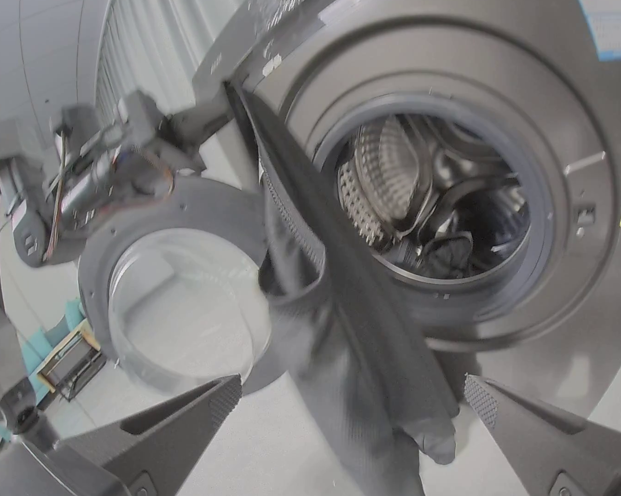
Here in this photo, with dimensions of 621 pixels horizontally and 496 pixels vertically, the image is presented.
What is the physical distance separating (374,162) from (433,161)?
6.25 inches

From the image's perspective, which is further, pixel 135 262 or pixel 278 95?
pixel 135 262

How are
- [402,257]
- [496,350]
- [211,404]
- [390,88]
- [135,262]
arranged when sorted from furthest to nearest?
1. [402,257]
2. [135,262]
3. [496,350]
4. [390,88]
5. [211,404]

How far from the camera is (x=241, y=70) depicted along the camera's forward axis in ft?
0.934

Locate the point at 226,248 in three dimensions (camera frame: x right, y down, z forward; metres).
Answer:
(-0.134, -0.001, 0.378)

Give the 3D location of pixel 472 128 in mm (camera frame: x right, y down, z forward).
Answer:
(139, -109, 170)

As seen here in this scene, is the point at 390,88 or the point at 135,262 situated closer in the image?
the point at 390,88

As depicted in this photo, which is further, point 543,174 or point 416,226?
point 416,226

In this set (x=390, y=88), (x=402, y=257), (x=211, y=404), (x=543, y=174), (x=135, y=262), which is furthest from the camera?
(x=402, y=257)

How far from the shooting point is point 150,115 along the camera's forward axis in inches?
6.30

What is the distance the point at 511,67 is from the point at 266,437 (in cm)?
81.4

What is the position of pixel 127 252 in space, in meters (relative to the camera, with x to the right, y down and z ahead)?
(-0.286, 0.004, 0.331)

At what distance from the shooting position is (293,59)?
0.237 metres

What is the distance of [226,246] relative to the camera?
37.7 centimetres

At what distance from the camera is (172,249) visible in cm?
36.1

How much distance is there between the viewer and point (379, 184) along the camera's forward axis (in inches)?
23.45

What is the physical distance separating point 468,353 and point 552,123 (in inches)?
13.49

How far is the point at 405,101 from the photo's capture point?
0.644 ft

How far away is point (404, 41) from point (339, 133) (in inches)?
4.87

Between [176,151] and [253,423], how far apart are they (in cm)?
70.8

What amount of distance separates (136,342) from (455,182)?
2.353ft

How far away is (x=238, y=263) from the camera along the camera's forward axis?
0.389m

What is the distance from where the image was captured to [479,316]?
10.52 inches
